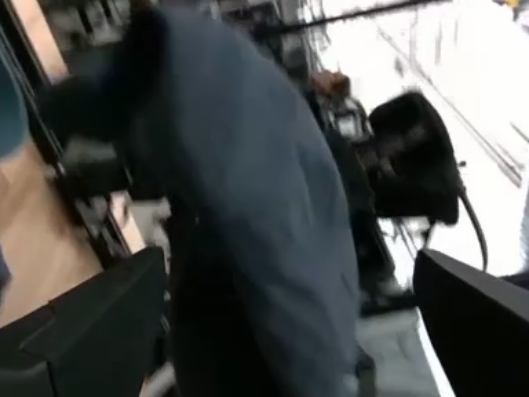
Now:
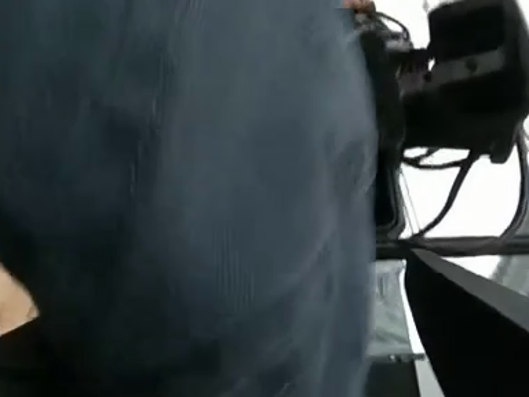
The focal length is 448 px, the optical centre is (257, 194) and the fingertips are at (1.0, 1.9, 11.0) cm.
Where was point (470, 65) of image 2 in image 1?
[403, 140]
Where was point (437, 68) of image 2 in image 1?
[383, 145]
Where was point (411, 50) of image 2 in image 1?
[363, 141]
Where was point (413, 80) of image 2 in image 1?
[370, 157]
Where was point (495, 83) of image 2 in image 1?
[423, 149]
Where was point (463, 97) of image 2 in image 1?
[407, 162]
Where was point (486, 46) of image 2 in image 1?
[410, 125]
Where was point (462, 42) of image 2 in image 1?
[393, 126]
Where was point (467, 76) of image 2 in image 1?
[404, 147]
